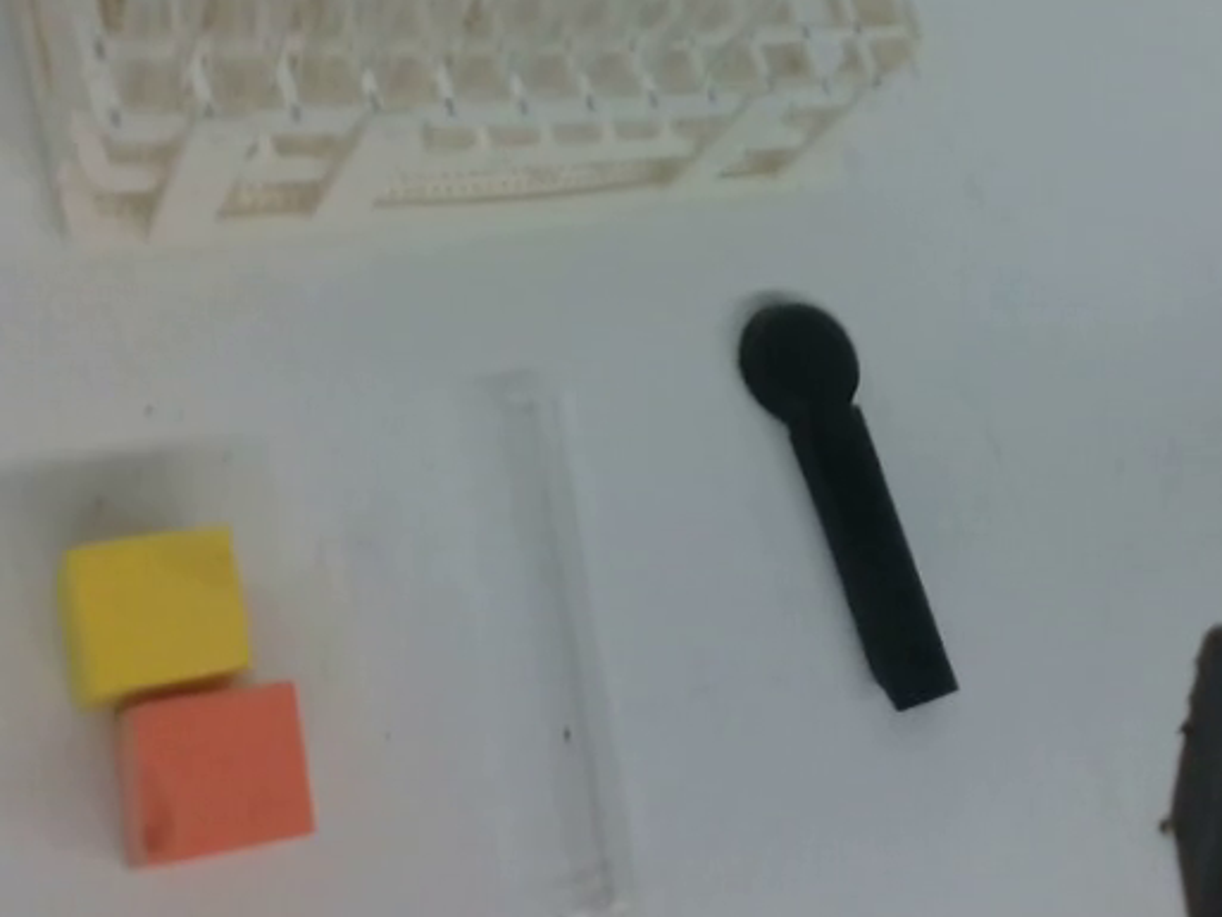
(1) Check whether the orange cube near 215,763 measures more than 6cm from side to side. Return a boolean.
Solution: false
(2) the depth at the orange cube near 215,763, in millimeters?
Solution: ~326mm
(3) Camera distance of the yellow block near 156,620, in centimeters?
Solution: ~33.2cm
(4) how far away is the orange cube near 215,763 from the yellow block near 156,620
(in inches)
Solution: ~1.4in
